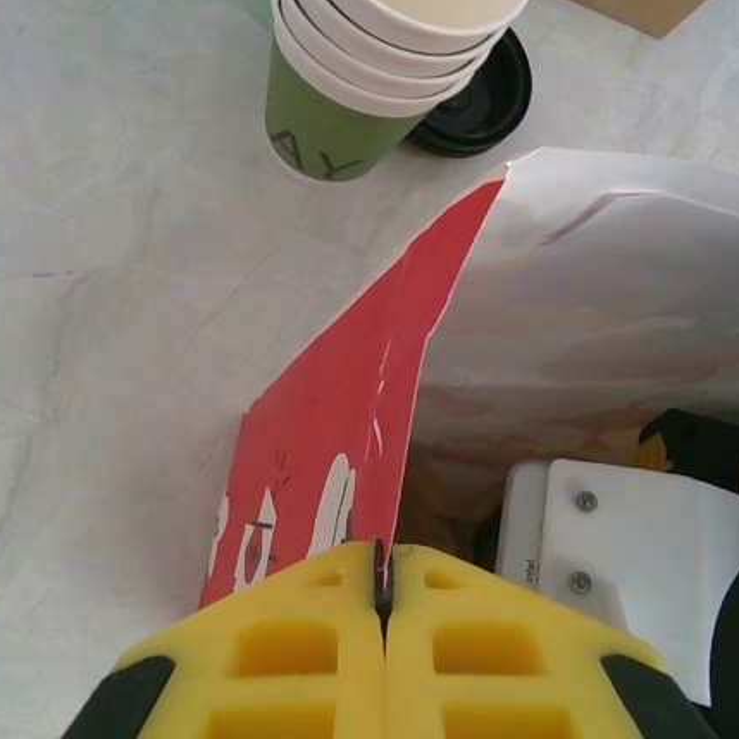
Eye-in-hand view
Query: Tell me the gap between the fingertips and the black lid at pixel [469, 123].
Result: 0.336 m.
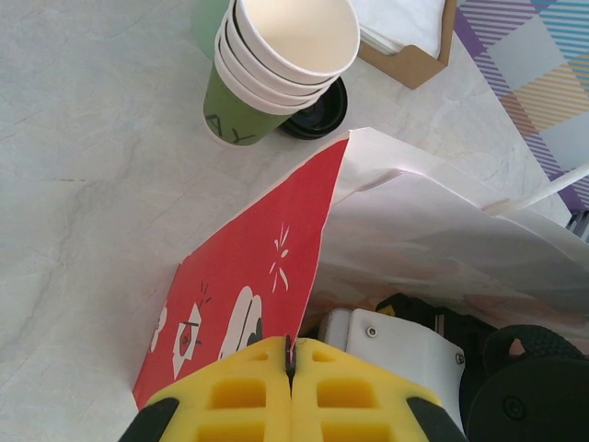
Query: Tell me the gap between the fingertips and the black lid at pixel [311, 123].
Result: 0.326 m.
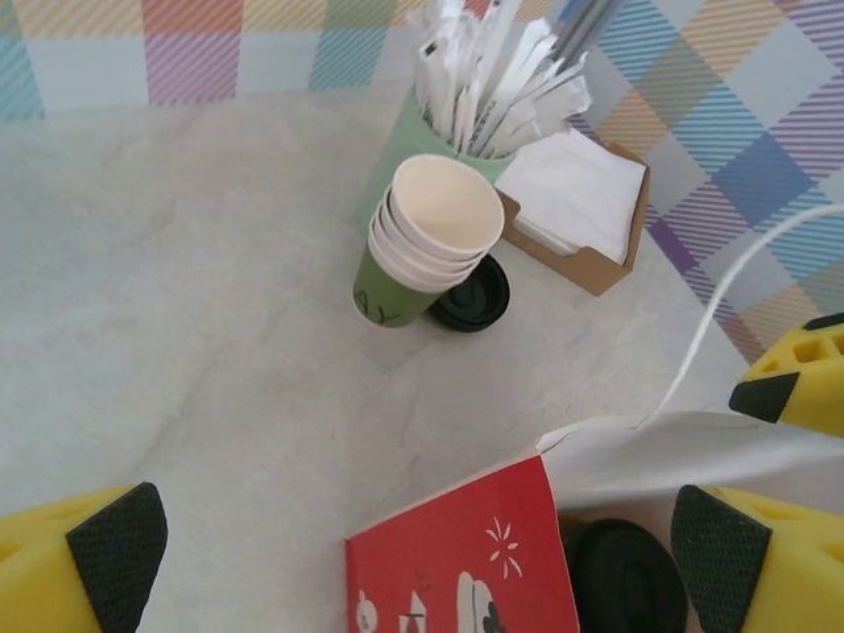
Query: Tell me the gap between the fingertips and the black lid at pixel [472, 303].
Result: 0.436 m.
